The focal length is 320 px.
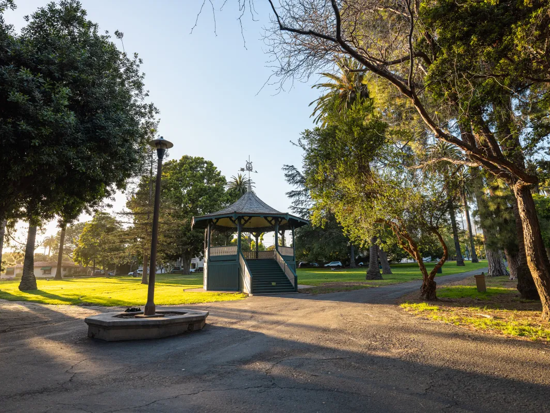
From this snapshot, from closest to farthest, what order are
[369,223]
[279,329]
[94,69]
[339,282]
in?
[279,329]
[94,69]
[369,223]
[339,282]

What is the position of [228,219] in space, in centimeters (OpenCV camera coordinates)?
(-349, 99, 2418)

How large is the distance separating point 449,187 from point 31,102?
43.4 feet

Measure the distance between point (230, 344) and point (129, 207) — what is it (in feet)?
97.1

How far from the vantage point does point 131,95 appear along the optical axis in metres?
12.7

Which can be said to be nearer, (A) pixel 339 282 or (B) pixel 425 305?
(B) pixel 425 305

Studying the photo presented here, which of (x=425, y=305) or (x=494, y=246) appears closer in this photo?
(x=425, y=305)

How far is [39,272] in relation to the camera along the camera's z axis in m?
73.6

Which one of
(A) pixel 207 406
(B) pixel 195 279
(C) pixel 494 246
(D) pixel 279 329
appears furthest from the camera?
(B) pixel 195 279

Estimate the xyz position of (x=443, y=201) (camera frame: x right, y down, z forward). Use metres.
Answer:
(6.24, -0.18, 12.09)

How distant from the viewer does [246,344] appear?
653 centimetres

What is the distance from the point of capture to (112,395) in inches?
153

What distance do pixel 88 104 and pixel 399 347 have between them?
1068cm

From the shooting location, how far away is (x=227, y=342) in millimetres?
6719

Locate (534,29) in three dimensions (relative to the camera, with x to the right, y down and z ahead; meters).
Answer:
(5.00, -3.40, 6.33)

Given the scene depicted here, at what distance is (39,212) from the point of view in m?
11.3

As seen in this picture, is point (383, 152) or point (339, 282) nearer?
point (383, 152)

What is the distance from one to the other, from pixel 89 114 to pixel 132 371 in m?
8.37

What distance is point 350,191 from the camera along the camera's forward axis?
497 inches

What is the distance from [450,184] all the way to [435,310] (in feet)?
14.9

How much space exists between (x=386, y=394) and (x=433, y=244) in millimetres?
10573

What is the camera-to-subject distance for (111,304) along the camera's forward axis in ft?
45.4

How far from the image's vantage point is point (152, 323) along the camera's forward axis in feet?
23.5
